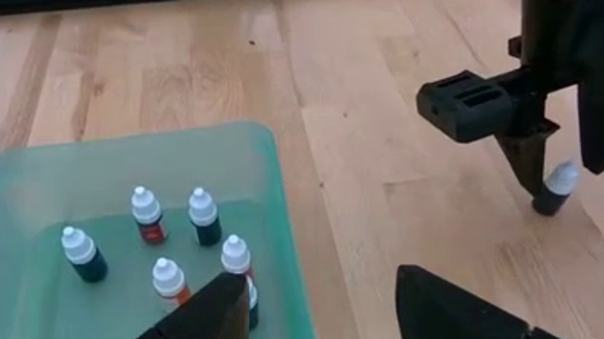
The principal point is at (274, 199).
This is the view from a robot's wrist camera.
[request] Describe the bottle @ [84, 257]'s position with the gripper's fingertips as the reference point: three values x, y, z in millimetres, camera axes x right, y down, z forward.
[reply] (-130, 18, 196)
